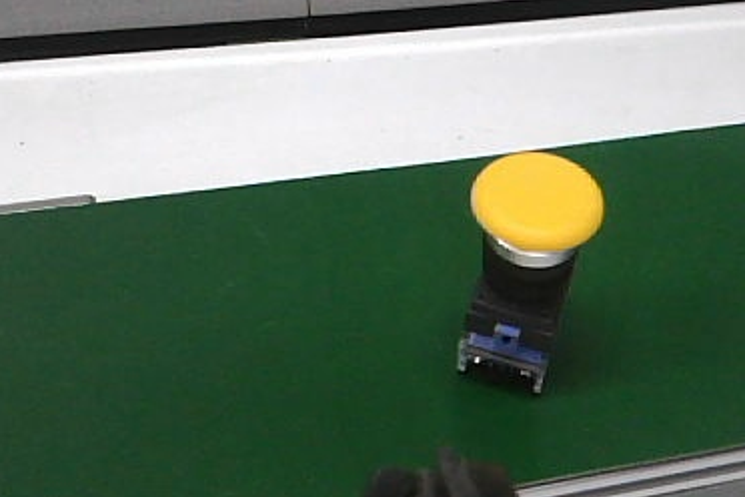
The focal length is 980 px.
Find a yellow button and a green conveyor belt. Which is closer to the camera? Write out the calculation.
Yellow button: pixel (537, 201), depth ≈ 27.1 cm
Green conveyor belt: pixel (111, 381), depth ≈ 32.2 cm
Depths: 27.1 < 32.2
Answer: yellow button
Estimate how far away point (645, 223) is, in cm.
37.7
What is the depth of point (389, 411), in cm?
31.9
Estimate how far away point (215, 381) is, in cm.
32.3
